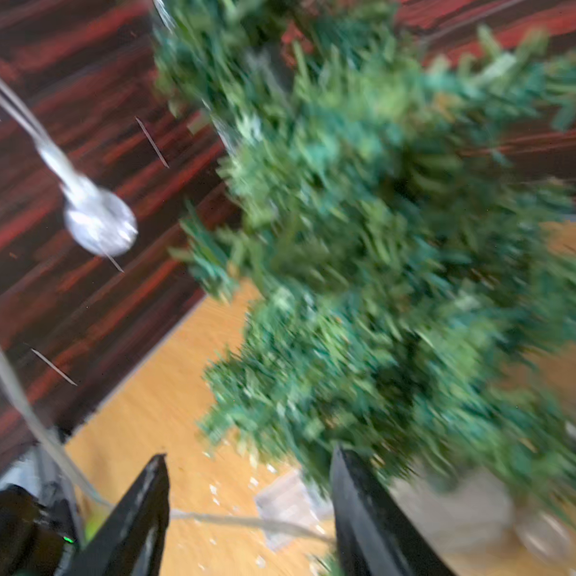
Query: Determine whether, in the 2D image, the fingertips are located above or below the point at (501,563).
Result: above
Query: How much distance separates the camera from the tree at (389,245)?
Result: 4.3 inches
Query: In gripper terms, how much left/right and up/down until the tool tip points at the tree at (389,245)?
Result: 1.9 inches right and 2.0 inches up
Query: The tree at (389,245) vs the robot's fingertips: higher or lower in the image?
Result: higher
